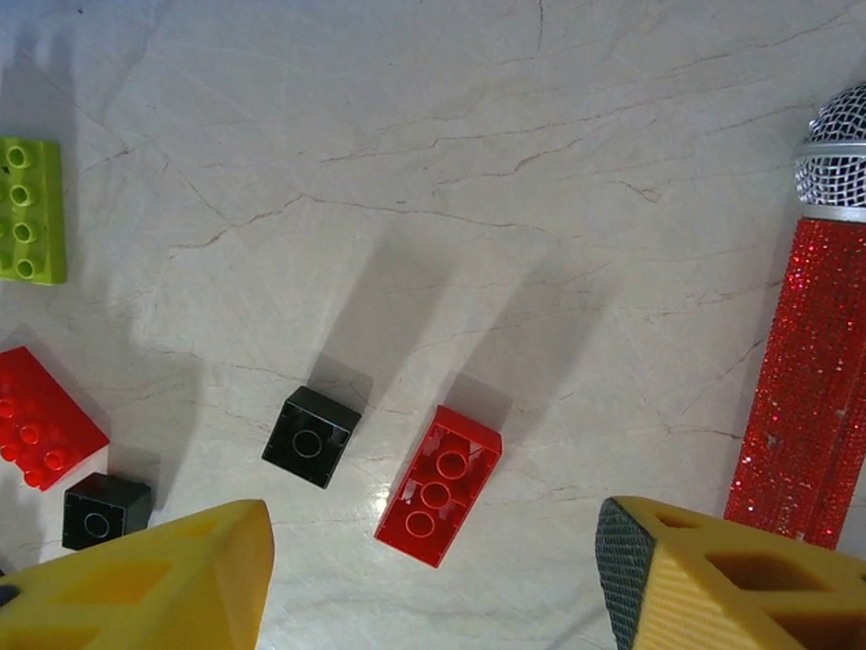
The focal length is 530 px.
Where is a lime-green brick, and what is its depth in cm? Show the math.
Location: (33, 211)
Endpoints: (33, 140), (33, 282)
Size in the image = 282 − 140 = 142 px
Actual size ≈ 6.2 cm
Distance = focal length × actual size / size in the image = 530 × 6.2 / 142 = 23.1 cm
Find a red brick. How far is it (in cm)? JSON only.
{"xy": [437, 485], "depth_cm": 23.6}
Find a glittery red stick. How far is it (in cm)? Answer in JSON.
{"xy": [809, 406], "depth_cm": 18.6}
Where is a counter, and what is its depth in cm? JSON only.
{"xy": [541, 202], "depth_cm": 21.9}
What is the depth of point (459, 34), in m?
0.208
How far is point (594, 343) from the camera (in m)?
0.229
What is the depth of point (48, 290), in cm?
25.3
